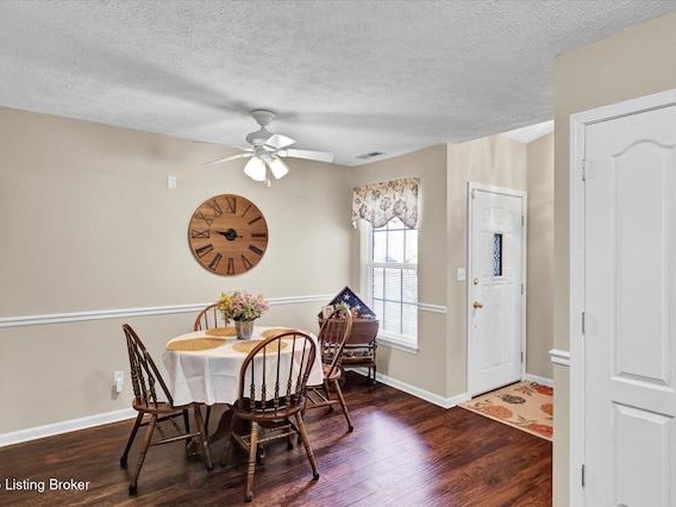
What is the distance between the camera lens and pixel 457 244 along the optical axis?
388 centimetres

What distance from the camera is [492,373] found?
4.15 metres

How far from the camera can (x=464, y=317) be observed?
3910mm

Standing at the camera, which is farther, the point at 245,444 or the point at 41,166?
the point at 41,166

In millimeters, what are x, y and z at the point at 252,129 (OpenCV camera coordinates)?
(-718, -1049, 3447)

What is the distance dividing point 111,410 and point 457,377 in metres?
3.05

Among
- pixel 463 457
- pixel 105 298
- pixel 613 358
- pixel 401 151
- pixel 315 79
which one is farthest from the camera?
pixel 401 151

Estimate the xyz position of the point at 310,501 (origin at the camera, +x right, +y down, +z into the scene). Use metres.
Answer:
(-0.16, 1.42, 2.34)

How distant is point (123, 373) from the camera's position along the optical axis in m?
3.44

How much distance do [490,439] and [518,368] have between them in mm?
1507

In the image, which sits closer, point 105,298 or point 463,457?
point 463,457

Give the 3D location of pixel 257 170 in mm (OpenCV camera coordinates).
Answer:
(-573, -590, 2914)

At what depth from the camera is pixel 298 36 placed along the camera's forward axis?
1957 millimetres

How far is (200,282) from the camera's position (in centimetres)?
387

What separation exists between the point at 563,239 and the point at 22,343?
3.72 metres

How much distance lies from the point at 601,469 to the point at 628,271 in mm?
955

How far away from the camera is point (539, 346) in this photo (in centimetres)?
438

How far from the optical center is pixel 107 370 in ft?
11.1

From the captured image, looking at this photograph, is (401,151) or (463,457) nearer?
(463,457)

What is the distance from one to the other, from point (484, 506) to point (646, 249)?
1629 mm

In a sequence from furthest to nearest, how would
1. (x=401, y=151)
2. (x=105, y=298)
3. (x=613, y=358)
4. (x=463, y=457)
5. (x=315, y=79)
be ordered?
(x=401, y=151)
(x=105, y=298)
(x=463, y=457)
(x=315, y=79)
(x=613, y=358)

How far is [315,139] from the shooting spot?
12.4ft

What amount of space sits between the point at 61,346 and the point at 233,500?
1912 mm
